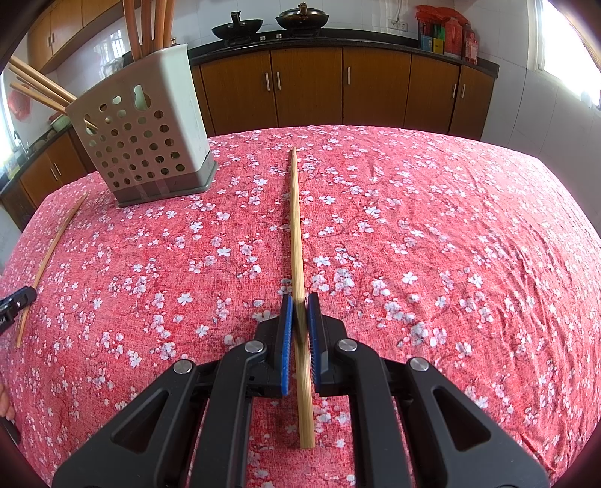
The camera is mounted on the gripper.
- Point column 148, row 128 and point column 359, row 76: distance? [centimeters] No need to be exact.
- 128 cm.
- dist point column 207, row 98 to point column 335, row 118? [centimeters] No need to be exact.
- 76 cm.
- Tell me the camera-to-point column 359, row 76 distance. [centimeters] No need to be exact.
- 101 cm.
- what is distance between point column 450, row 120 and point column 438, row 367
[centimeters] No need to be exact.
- 173 cm.
